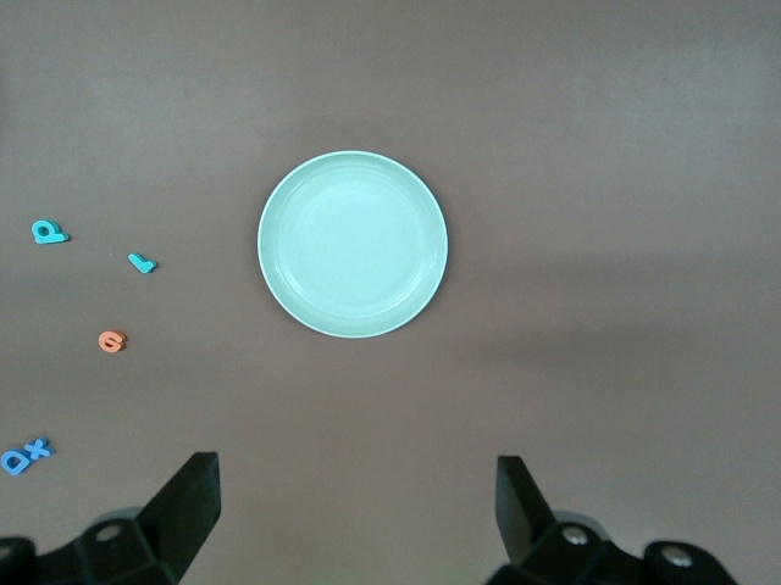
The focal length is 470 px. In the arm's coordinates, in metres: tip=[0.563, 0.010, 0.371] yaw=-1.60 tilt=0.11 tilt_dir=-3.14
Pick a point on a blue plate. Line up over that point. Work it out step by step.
Blue plate: at (354, 234)
Going straight down, the gripper lands at: (379, 274)
Gap right in the picture ≈ -0.026 m
Gap up in the picture ≈ 0.044 m
Picture right, in the arm's axes = (cos(yaw), sin(yaw)) = (cos(-1.60), sin(-1.60)) = (-0.029, -1.000)
Picture up, in the arm's axes = (-sin(yaw), cos(yaw)) = (1.000, -0.029)
Move = gap right × picture right + gap up × picture up = -0.026 × (-0.029, -1.000) + 0.044 × (1.000, -0.029) = (0.045, 0.025) m
Target = tip + move = (0.563, 0.010) + (0.045, 0.025) = (0.608, 0.035) m
Distance to move = √(0.045² + 0.025²) = 0.051 m
Lined up to begin with (within 0.02 m)? 0.051 ≥ 0.02, so no
